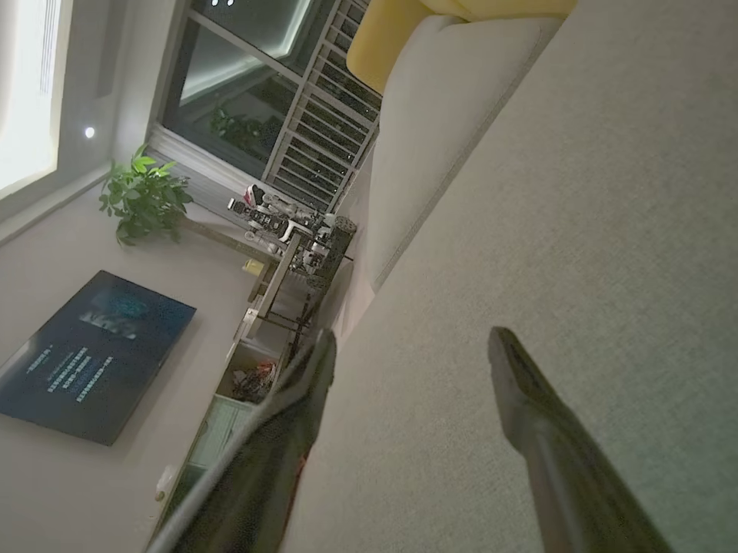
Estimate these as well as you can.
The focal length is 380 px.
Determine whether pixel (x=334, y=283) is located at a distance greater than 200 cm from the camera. yes
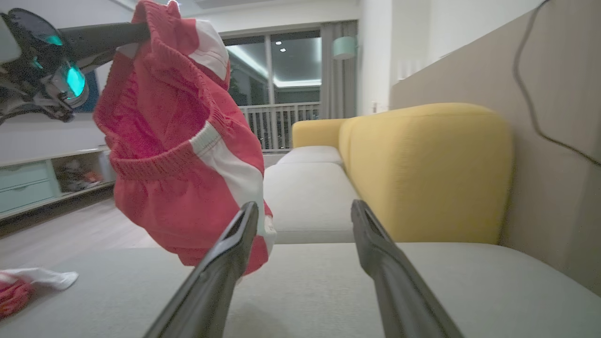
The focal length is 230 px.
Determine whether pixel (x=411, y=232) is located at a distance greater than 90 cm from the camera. no
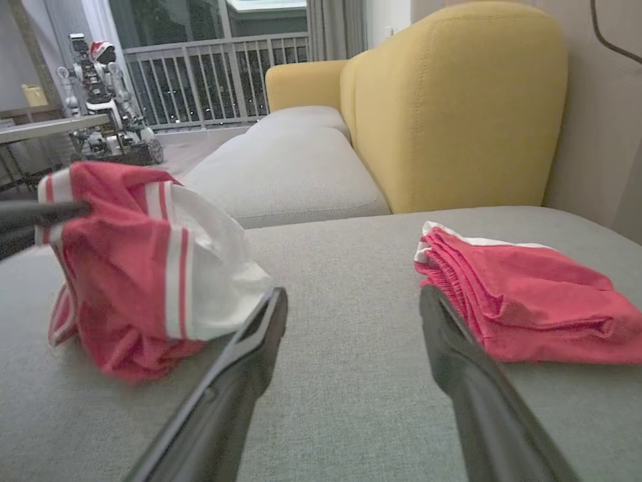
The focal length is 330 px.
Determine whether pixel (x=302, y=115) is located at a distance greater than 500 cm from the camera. no
